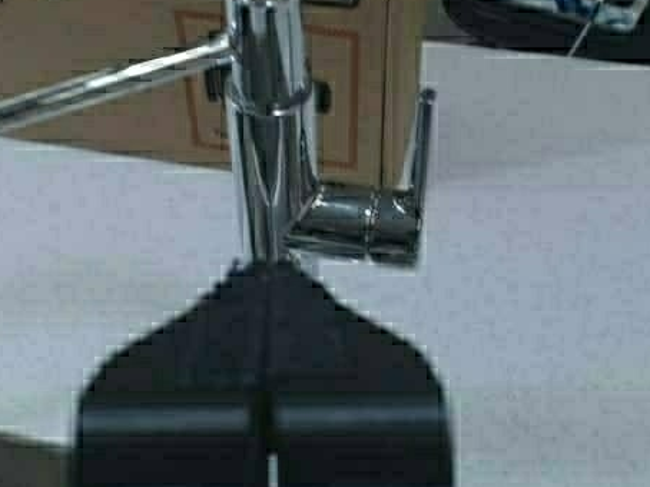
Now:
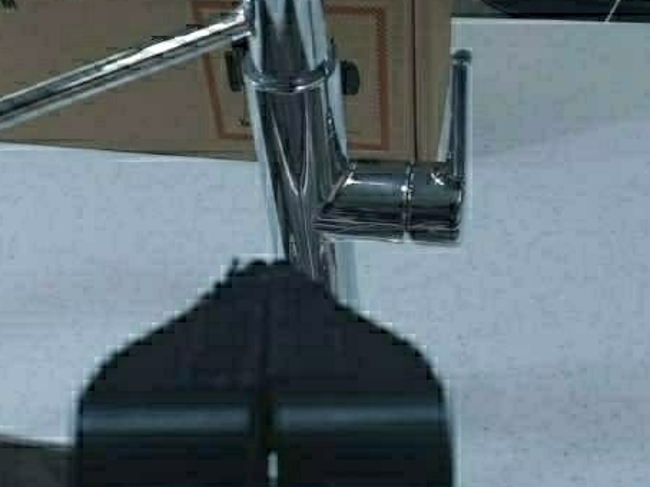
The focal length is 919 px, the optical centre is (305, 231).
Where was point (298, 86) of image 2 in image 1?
[275, 111]
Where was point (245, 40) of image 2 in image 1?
[228, 65]
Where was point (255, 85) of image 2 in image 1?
[235, 107]
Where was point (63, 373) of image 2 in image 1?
[28, 365]
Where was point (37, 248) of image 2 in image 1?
[8, 241]
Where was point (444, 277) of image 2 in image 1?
[400, 295]
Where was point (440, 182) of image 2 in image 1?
[401, 209]
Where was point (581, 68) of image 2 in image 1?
[544, 101]
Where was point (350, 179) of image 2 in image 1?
[318, 201]
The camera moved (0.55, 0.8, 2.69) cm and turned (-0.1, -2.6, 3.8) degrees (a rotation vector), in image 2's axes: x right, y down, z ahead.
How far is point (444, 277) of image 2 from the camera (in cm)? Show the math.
Match in image 1: (400, 295)
Lens distortion: small
Without the rotation = (400, 295) rotated by (0.1, 2.6, -3.8) degrees = (446, 286)
Parallax in y = 286 − 277 = 9 px, too small to triangulate
Depth by eye ≈ 66.3 cm
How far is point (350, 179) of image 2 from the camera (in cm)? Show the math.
Match in image 1: (318, 201)
Lens distortion: small
Without the rotation = (318, 201) rotated by (0.1, 2.6, -3.8) degrees = (358, 197)
Parallax in y = 197 − 179 = 18 px
Pixels from centre = 197 − 231 = -34 px
Depth = (focal length × move down − pixels from centre × move ahead) / parallax = (919 × 0.8 − (-34) × 2.69) / 18 = (735.2 − (-91.46)) / 18 = 826.66 / 18 = 45.9 cm
